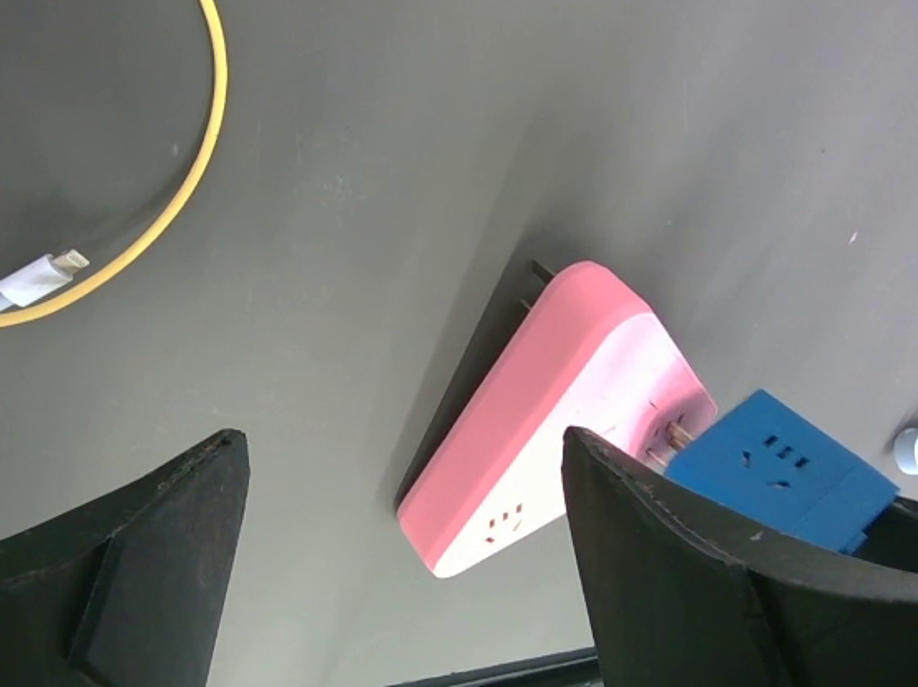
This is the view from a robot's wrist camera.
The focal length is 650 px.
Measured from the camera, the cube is 23.3 cm away.
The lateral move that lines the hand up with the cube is 13.8 cm to the right.
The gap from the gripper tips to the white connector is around 9.7 cm.
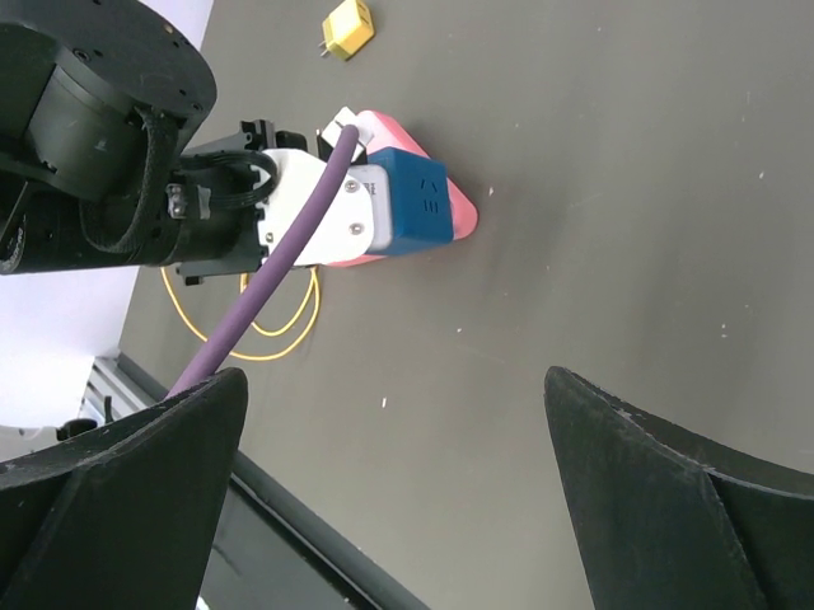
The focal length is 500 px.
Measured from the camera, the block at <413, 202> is 31.8 cm away.
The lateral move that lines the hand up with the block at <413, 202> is 0.9 cm to the right.
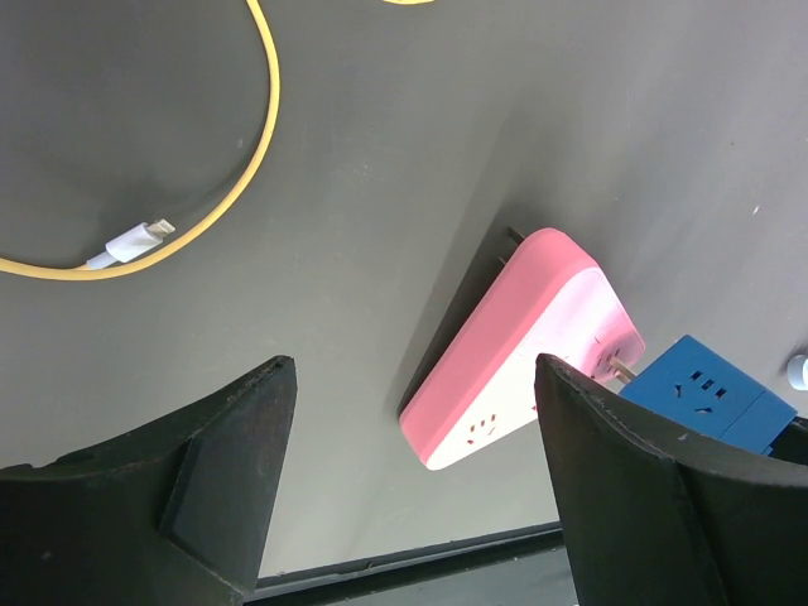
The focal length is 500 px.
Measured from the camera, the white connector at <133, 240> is 15.5 cm away.
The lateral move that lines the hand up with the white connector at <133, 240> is 8.9 cm to the left.
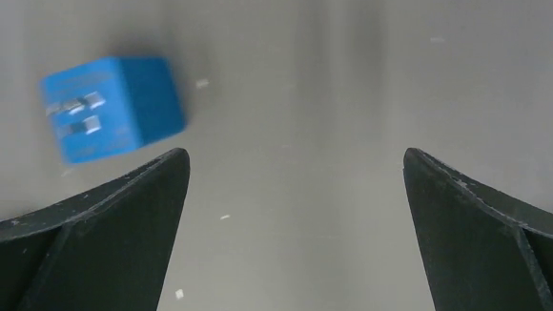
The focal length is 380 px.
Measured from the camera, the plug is 22.9 cm away.
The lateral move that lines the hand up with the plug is 11.6 cm to the left.
